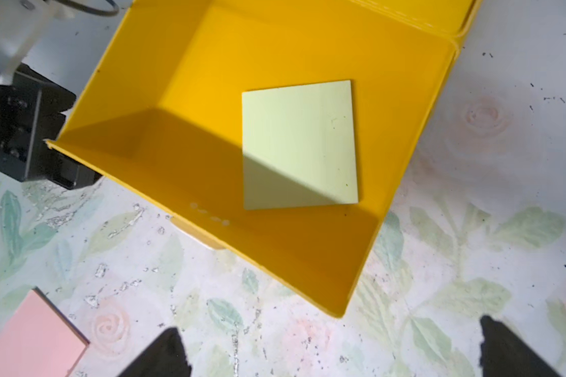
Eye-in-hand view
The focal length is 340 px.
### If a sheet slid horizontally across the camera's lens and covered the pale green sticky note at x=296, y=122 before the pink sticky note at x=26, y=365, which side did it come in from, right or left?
Right

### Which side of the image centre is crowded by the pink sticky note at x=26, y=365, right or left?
Left

